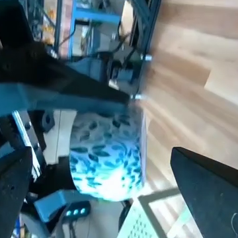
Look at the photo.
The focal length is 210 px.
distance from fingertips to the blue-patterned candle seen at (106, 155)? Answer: Approx. 0.2 cm.
